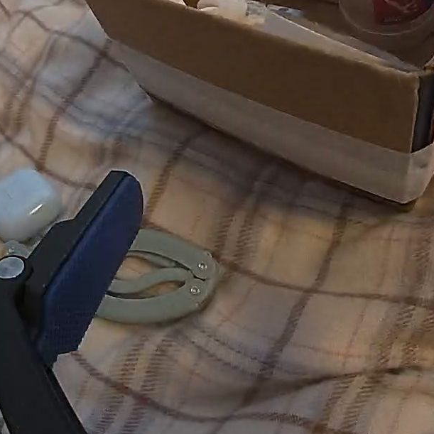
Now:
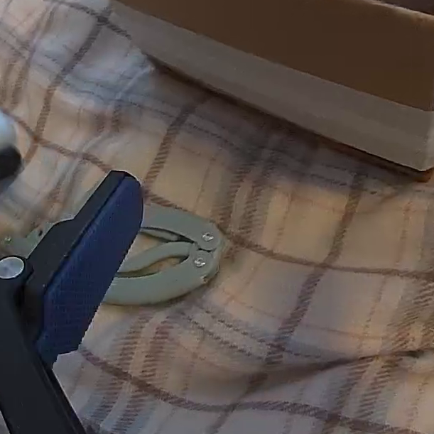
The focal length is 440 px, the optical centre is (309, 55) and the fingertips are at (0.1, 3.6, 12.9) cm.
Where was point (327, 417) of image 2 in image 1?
[313, 427]
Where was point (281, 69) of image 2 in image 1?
[272, 111]
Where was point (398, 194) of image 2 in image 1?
[380, 224]
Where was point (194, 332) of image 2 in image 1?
[191, 350]
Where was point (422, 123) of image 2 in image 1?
[400, 163]
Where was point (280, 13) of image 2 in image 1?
[271, 63]
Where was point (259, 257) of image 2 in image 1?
[251, 282]
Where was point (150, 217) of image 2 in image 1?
[147, 242]
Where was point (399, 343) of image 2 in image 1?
[381, 361]
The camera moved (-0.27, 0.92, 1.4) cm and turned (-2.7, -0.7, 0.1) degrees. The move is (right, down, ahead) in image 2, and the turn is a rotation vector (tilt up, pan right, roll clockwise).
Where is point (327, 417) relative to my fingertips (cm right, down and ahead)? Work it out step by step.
Match in image 1: (313, 427)
Lens distortion: too large to triangulate
Depth by eye ≈ 12.1 cm
Right of the camera ≈ 0.7 cm
Down from the camera ≈ 13.3 cm
From the fingertips = (right, down, depth) − fingertips = (0.7, 13.3, 12.1) − (0.1, 3.6, 12.9) = (0.6, 9.7, -0.8) cm
Between the fingers? no
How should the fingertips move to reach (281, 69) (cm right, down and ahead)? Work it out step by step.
Match in image 1: (272, 111)
Lens distortion: small
Without the rotation = (272, 111) rotated by (2.7, 0.7, -0.1) degrees = (278, 90)
Disparity in y = 90 − 69 = 21 px
Pixels from centre = 90 − 55 = 35 px
Depth = (focal length × move down − pixels from centre × move ahead) / disparity = (440 × 0.92 − 35 × 1.4) / 21 = (404.8 − 49) / 21 = 355.8 / 21 = 16.9 cm
Right of the camera = (x − centre x) × depth / focal length = (281 − 309) × 16.9 / 440 = -1.1 cm
Down from the camera = (y − centre y) × depth / focal length = (69 − 55) × 16.9 / 440 = 0.5 cm
From the fingertips = (right, down, depth) − fingertips = (-1.1, 0.5, 16.9) − (0.1, 3.6, 12.9) = (-1.2, -3.1, 4.0) cm
Between the fingers? no
